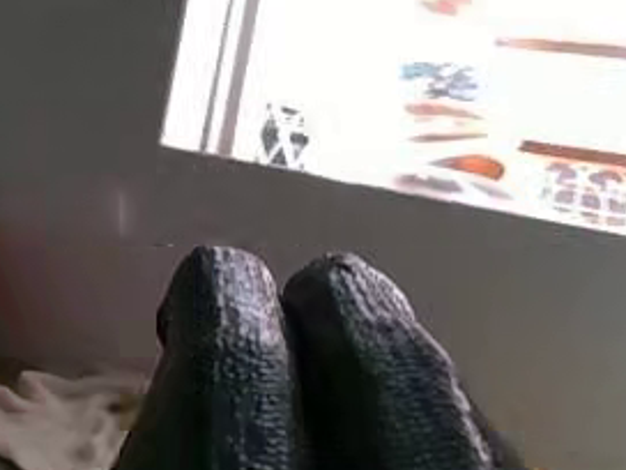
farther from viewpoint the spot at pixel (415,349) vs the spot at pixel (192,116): spot at pixel (192,116)
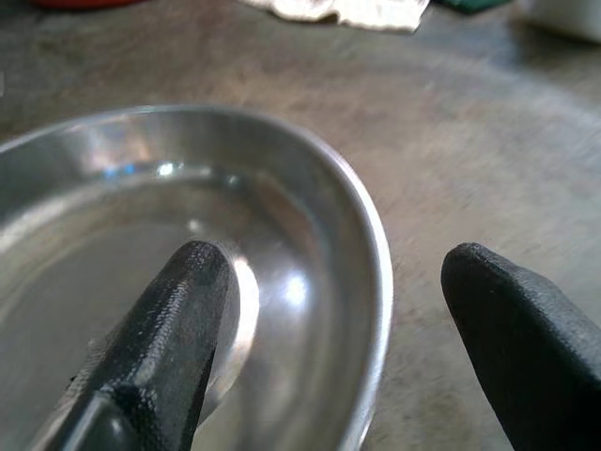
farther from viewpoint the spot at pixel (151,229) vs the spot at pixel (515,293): spot at pixel (151,229)
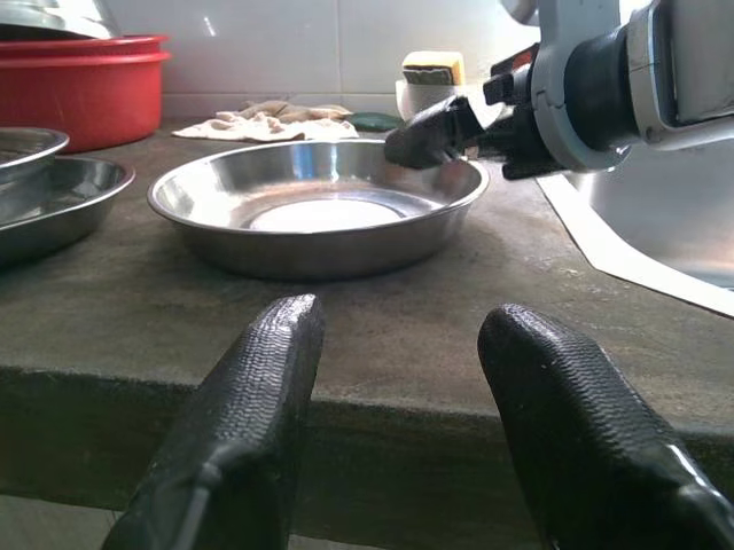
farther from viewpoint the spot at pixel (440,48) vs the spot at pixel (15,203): spot at pixel (440,48)
